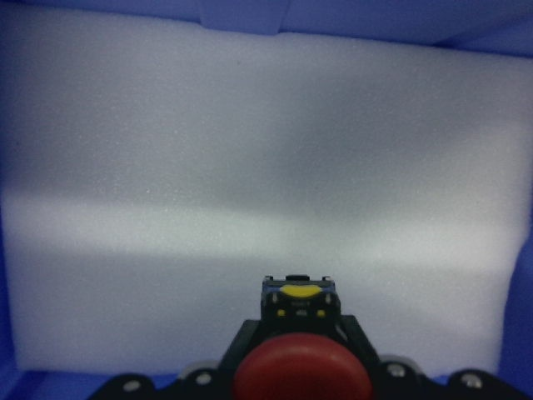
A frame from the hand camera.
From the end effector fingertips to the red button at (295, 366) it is five centimetres.
